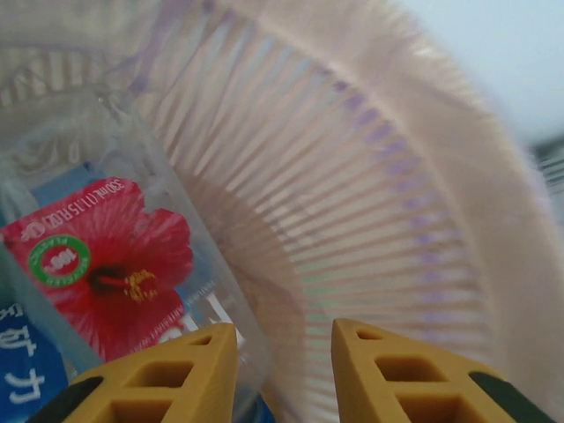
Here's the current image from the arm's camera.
Q1. between the spot at pixel (537,221) and the pink-lined bin located at (370,194) which is further from camera
A1. The pink-lined bin located at (370,194)

Q2. Quick one: depth of the spot at pixel (328,136)?
A2. About 11.8 cm

Q3. From where this photo was taken, how far away is the spot at pixel (348,357)?
A3. About 7.1 cm

Q4. Tell me the distance from the viewpoint to the spot at pixel (425,176).
A4. About 10.9 cm

Q5. is the spot at pixel (249,197) further away than 20 cm from cam
A5. No

Q6. Depth-wise, which is further back, the spot at pixel (316,394) or the spot at pixel (512,322)?
A6. The spot at pixel (316,394)

